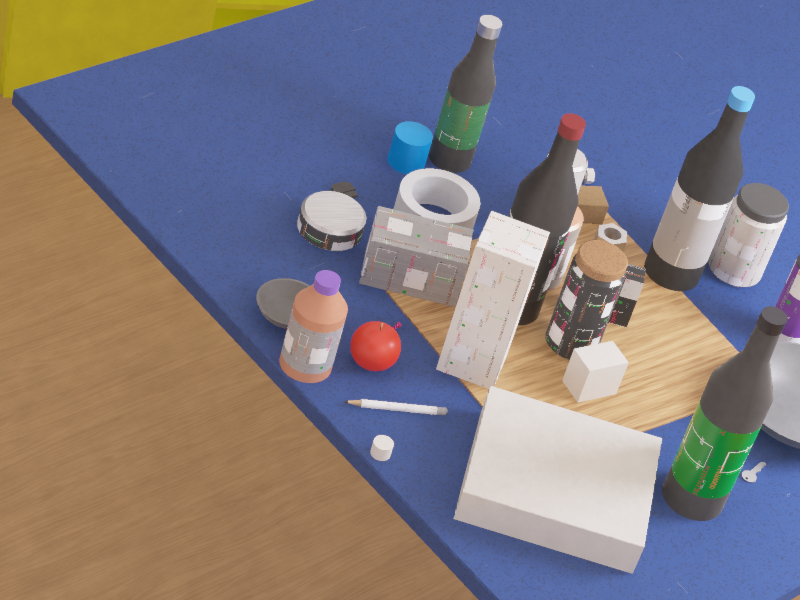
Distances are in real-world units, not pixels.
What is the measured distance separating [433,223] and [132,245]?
57.83 inches

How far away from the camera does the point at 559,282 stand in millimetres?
2907

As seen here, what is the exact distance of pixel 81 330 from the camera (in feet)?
13.156

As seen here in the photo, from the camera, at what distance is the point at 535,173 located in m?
2.723

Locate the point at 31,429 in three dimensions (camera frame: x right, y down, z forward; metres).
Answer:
(-0.622, 0.219, 3.811)

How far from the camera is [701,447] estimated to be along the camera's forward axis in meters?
2.595

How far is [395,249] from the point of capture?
2.793m

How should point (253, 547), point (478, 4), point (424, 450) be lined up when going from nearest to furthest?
point (424, 450), point (478, 4), point (253, 547)

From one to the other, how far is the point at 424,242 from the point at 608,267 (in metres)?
0.237

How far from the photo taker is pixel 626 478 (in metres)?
2.621

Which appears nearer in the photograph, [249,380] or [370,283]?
[370,283]

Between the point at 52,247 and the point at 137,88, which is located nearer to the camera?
the point at 137,88

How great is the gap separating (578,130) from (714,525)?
19.41 inches

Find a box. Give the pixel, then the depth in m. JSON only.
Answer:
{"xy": [492, 299], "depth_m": 2.659}

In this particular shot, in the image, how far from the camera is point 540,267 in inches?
109.42

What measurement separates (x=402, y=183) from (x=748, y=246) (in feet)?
1.507

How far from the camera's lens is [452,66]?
10.589 ft

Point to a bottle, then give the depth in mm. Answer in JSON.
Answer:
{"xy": [700, 200], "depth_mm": 2862}

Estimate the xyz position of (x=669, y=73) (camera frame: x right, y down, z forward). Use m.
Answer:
(0.398, -0.334, 3.334)
